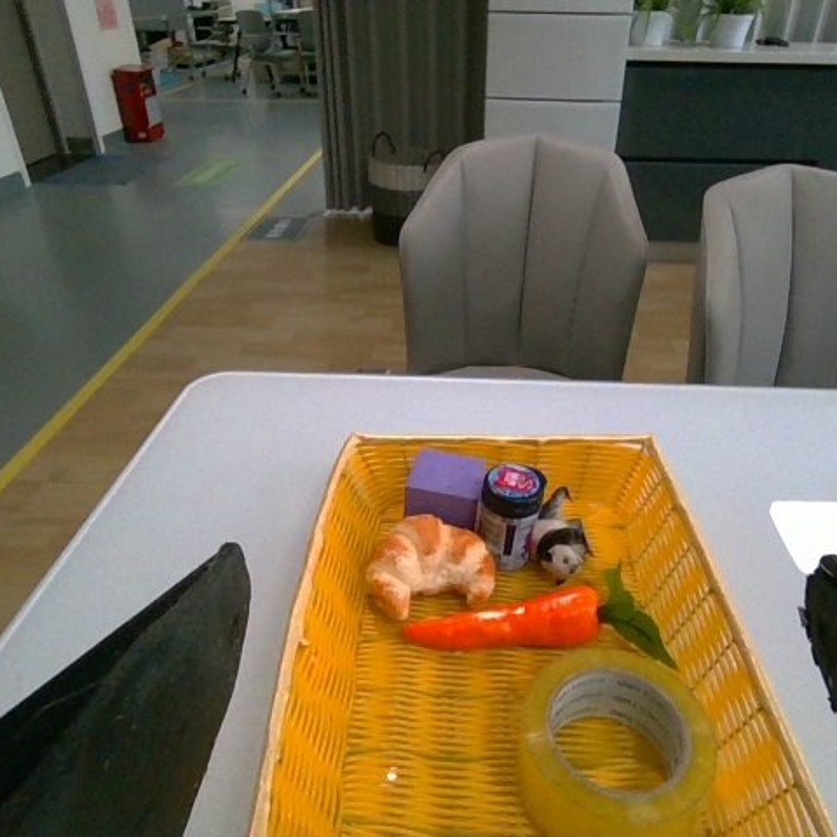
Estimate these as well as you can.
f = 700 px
Question: Along the gripper frame's vertical axis, how far is the yellow tray located at (304,700) from where the gripper points?
Answer: 266 millimetres down.

Question: To grab the yellow tray located at (304,700), do I steer left or right?
Answer: Left.

Question: How far is the yellow tray located at (304,700) in front of your fingers, counting only the direction they point?
Answer: 190 millimetres.

